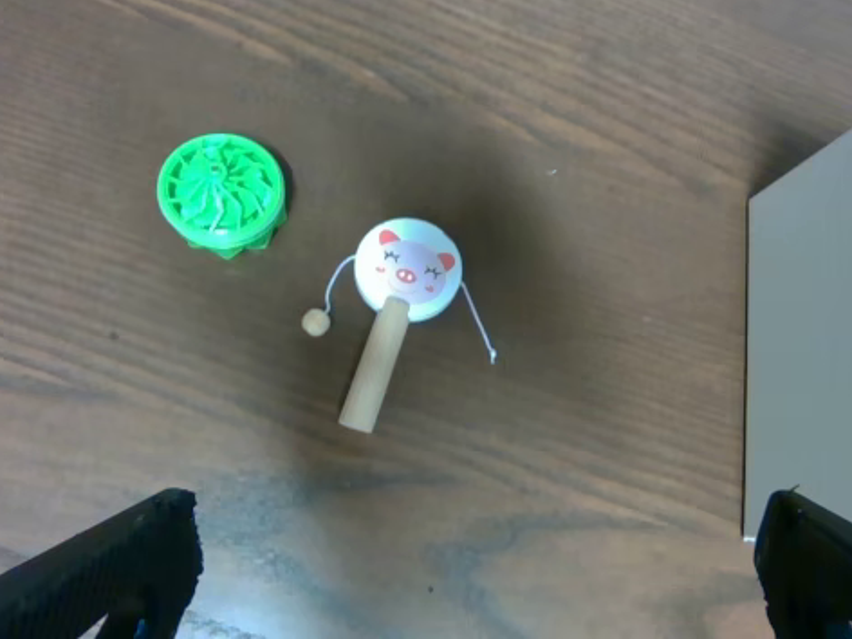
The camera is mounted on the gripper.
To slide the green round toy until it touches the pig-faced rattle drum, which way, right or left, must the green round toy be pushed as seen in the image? right
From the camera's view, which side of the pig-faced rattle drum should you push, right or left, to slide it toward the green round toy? right
